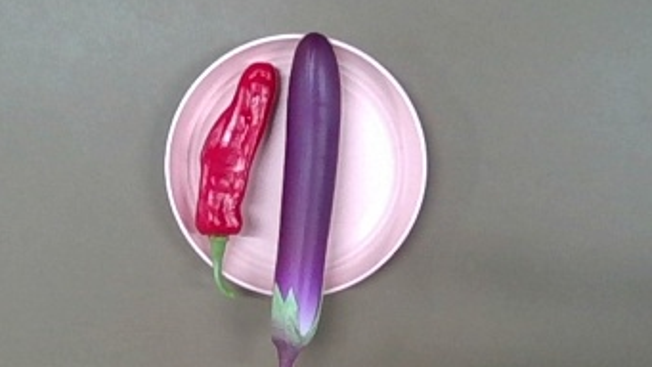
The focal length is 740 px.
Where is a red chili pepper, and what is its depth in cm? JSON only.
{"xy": [234, 140], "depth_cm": 55.1}
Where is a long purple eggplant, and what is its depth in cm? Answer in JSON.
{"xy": [314, 88], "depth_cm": 52.5}
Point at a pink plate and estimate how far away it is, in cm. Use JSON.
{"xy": [383, 153], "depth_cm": 57.0}
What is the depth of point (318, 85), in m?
0.524
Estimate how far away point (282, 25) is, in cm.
56.5
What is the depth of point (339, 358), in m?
0.611
